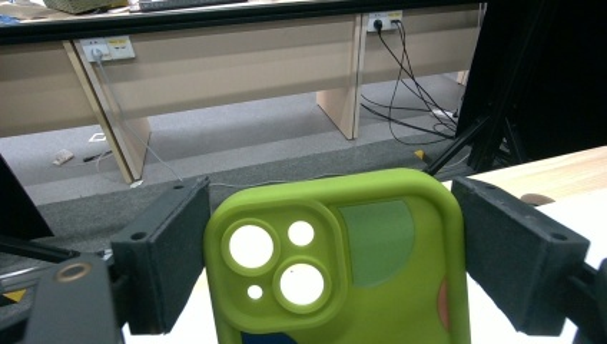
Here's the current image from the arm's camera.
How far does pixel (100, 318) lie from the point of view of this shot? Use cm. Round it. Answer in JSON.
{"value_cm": 5}
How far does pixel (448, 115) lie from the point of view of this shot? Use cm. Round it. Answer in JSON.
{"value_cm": 189}
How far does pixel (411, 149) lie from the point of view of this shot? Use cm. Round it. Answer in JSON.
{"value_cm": 168}
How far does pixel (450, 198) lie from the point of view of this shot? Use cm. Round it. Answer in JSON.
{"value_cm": 9}
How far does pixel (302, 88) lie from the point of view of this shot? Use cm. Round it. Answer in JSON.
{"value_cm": 156}
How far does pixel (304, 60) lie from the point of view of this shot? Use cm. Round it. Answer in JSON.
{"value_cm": 148}
